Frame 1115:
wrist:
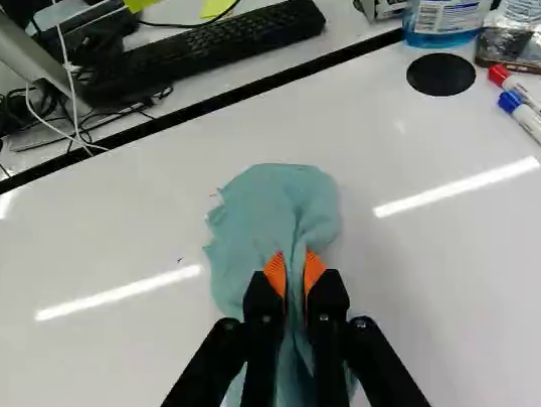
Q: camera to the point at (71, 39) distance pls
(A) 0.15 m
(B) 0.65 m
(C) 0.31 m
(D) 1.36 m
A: (B) 0.65 m
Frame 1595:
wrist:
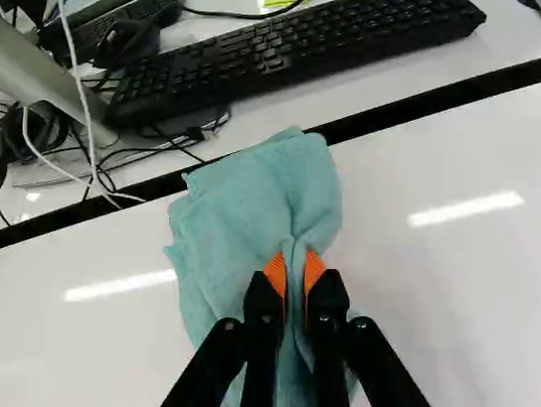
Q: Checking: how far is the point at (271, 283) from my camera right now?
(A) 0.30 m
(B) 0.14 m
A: (B) 0.14 m
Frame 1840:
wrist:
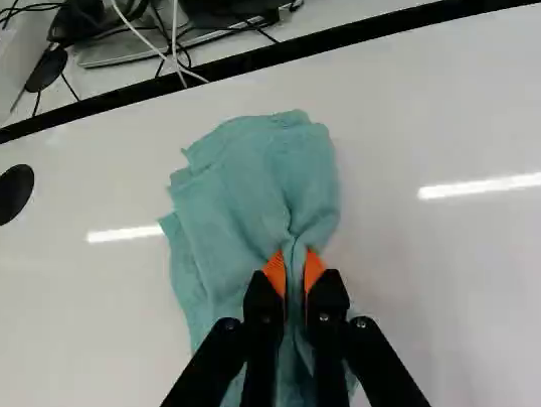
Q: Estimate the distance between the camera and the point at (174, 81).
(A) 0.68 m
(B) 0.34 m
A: (B) 0.34 m
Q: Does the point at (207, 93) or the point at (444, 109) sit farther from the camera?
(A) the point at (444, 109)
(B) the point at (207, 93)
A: (B) the point at (207, 93)
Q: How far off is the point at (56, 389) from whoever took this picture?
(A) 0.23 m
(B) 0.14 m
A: (A) 0.23 m
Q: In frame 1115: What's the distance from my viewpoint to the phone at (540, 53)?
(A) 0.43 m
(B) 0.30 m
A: (B) 0.30 m
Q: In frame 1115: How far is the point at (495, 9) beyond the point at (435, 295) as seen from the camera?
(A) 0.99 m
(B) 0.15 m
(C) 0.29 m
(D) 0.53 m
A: (B) 0.15 m
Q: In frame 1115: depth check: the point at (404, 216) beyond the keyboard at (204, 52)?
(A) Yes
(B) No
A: (B) No
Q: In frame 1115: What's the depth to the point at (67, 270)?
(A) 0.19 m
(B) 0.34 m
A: (B) 0.34 m
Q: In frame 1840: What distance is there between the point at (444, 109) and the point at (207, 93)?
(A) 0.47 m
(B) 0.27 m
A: (B) 0.27 m
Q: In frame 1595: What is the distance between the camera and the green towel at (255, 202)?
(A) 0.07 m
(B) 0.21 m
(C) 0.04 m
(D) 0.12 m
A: (B) 0.21 m
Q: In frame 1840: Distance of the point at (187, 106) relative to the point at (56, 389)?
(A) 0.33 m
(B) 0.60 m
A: (A) 0.33 m
